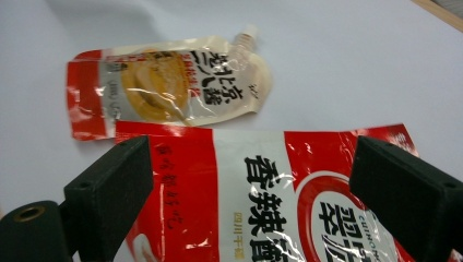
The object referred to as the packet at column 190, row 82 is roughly 16.1 centimeters long.
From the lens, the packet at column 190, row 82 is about 18.9 centimeters away.
